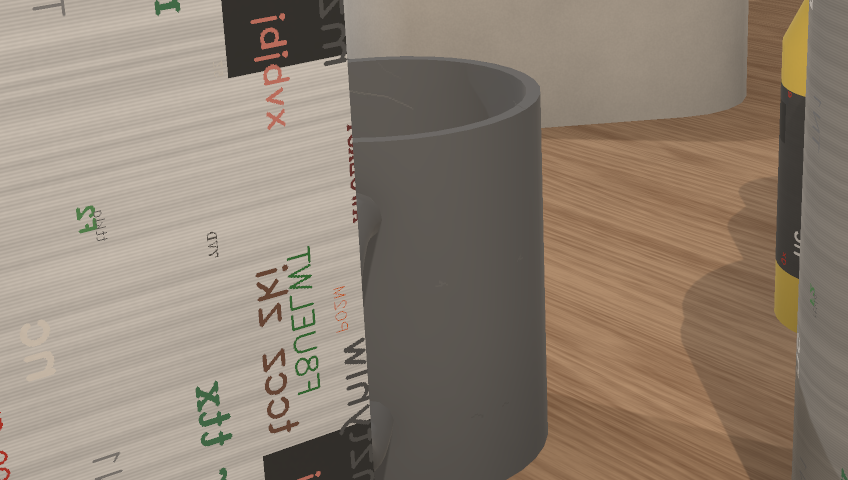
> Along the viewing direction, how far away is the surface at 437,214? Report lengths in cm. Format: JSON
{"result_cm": 31.9}
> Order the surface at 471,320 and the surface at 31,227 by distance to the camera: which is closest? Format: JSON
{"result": "surface at 31,227"}
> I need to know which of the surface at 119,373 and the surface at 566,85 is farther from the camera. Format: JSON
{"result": "surface at 566,85"}
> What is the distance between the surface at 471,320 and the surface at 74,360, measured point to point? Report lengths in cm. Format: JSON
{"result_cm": 15.3}
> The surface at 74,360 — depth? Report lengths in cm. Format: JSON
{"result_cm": 18.5}
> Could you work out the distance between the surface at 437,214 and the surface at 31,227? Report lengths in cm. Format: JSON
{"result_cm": 14.8}
